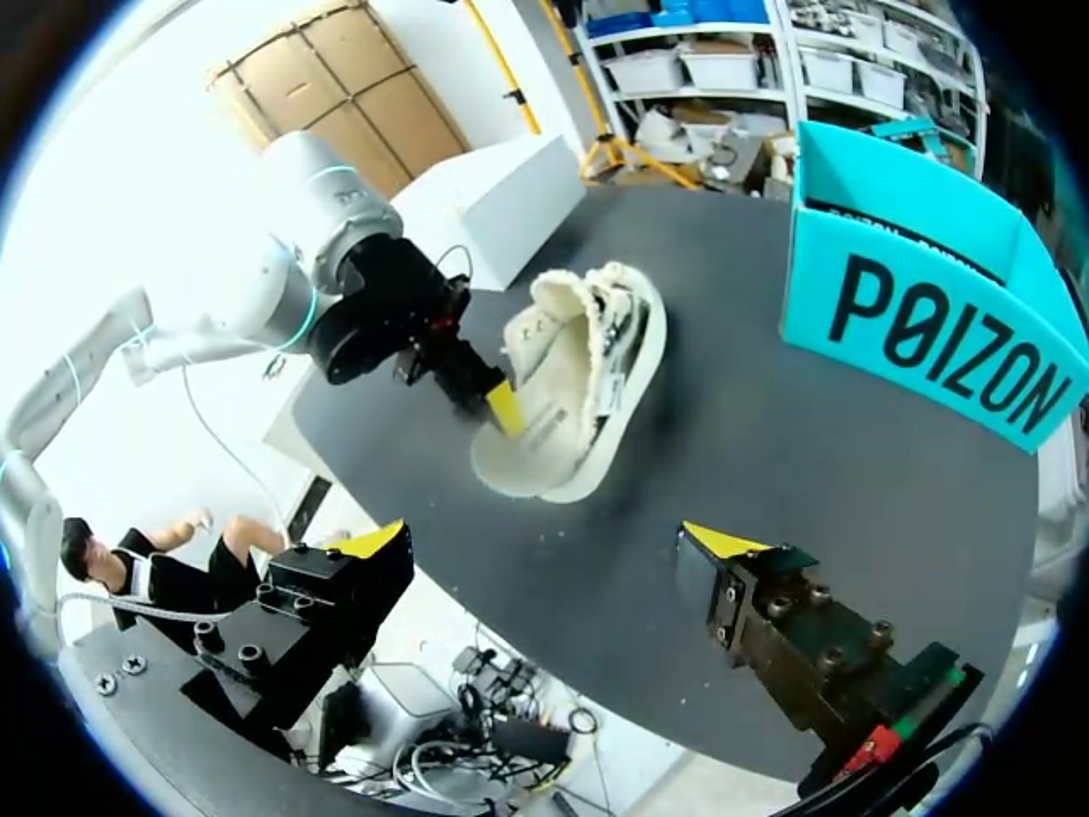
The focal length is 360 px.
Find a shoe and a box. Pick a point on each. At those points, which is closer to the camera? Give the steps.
Shoe: at (575, 356), depth ≈ 30.5 cm
Box: at (497, 199), depth ≈ 44.6 cm
Compare the depths: 30.5 < 44.6
Answer: shoe
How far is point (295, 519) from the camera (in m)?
1.435
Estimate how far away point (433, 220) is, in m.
0.435
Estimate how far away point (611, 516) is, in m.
0.289
